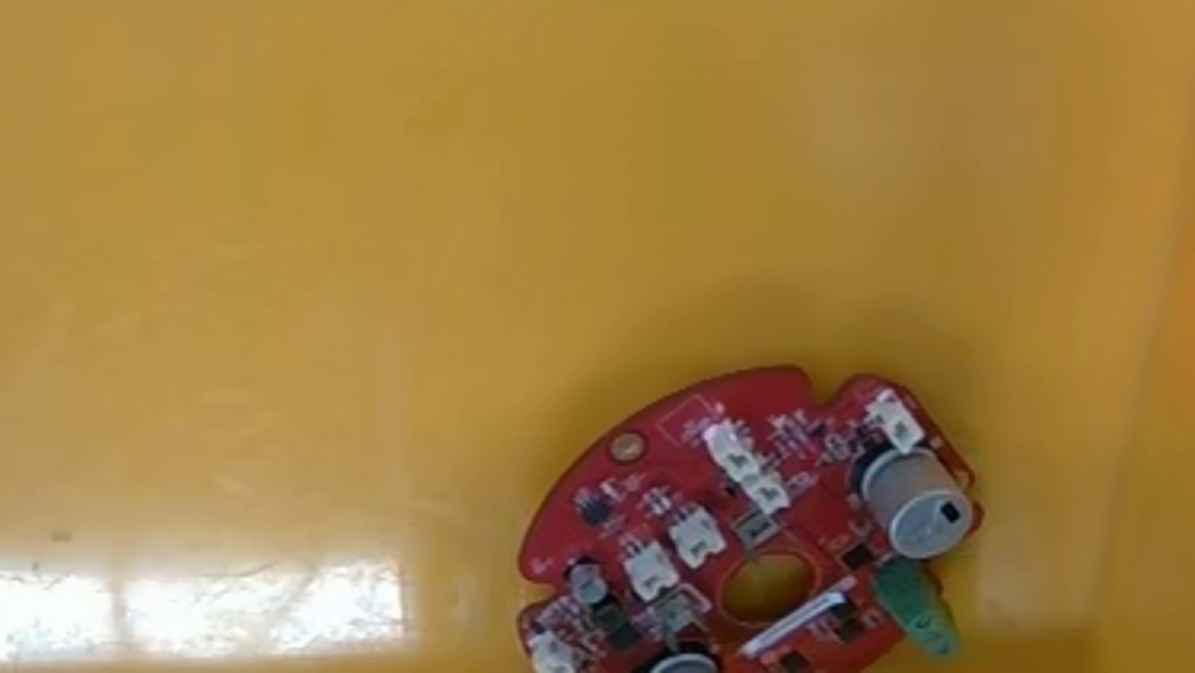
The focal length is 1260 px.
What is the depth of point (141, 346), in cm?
23.2
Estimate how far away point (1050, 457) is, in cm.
25.4
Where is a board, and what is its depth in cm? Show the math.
Location: (744, 556)
Edges: (523, 645), (960, 458)
Size in pixels = √((960 - 523)² + (645 - 458)²) = 475 px
Physical size ≈ 9.3 cm
Distance from the camera = focal length × physical size / size in pixels = 1260 × 9.3 / 475 = 24.7 cm
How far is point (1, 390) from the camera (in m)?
0.234
